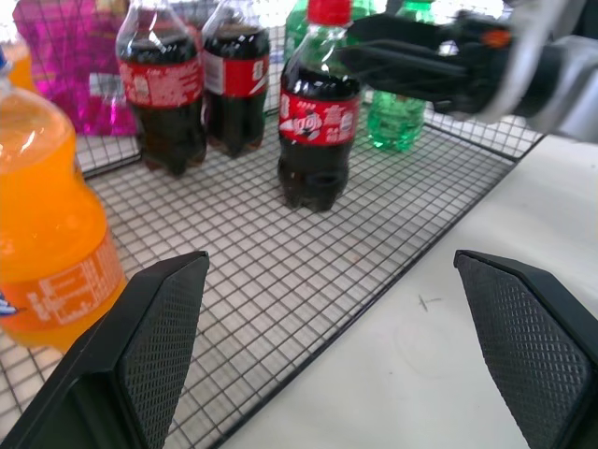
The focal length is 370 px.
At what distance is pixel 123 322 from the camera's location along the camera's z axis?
0.07 meters

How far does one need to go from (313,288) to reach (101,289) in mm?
128

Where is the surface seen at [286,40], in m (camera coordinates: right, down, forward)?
(-0.013, -0.196, 0.390)

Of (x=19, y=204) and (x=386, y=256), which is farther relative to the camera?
(x=386, y=256)

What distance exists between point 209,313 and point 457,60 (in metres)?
0.20

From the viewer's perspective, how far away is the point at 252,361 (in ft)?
0.68

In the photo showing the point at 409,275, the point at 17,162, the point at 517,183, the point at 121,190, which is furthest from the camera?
the point at 517,183

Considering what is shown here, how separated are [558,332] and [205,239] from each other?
0.24 metres

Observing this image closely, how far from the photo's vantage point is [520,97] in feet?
0.68

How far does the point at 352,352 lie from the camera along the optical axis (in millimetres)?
217

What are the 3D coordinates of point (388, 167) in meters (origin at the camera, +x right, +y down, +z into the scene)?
(0.092, -0.059, 0.380)

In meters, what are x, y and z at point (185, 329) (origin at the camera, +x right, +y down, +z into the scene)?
(-0.026, 0.024, 0.085)

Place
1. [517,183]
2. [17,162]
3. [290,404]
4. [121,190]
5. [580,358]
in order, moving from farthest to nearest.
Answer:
[517,183], [121,190], [290,404], [17,162], [580,358]

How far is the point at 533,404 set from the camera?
0.07 meters

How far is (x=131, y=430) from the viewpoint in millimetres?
62

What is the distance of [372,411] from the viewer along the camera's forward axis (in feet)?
0.63

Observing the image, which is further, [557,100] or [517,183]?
[517,183]

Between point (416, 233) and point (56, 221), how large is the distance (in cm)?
24.6

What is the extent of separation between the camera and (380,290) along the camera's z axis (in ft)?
0.83

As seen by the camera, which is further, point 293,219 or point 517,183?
point 517,183

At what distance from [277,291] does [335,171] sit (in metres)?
0.10

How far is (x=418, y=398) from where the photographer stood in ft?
0.65

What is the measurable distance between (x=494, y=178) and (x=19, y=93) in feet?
1.27
